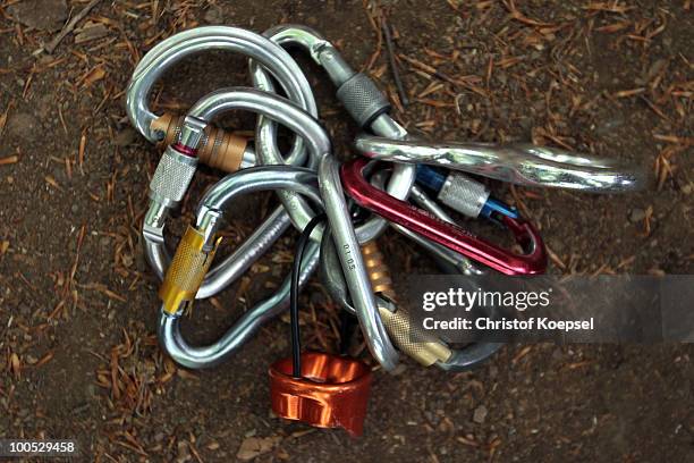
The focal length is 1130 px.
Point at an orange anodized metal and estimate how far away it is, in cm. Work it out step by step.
Pixel: (322, 392)
Opposite edges: (270, 384), (367, 398)
Size in the image = √((367 − 270)² + (398 − 384)²) = 98 px
Actual size ≈ 4.8 cm
Distance = focal length × actual size / size in the image = 1130 × 4.8 / 98 = 55.3 cm
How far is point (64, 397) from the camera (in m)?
0.59
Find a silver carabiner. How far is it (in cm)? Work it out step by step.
Pixel: (509, 163)
Opposite edges: (355, 143), (643, 179)
Size in the image = √((643 − 355)² + (179 − 143)²) = 290 px
Actual size ≈ 14.0 cm
Distance = focal length × actual size / size in the image = 1130 × 14.0 / 290 = 54.6 cm
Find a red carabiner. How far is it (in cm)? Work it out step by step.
Pixel: (447, 228)
Opposite edges: (343, 183), (544, 267)
Size in the image = √((544 − 343)² + (267 − 183)²) = 218 px
Actual size ≈ 10.6 cm
Distance = focal length × actual size / size in the image = 1130 × 10.6 / 218 = 54.9 cm
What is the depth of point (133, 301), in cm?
59.2
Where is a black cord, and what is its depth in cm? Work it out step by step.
Pixel: (295, 293)
Opposite edges: (293, 375), (311, 219)
Size in the image = √((311 − 293)² + (375 − 219)²) = 157 px
Actual size ≈ 7.7 cm
Distance = focal length × actual size / size in the image = 1130 × 7.7 / 157 = 55.4 cm
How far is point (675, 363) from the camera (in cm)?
58.7
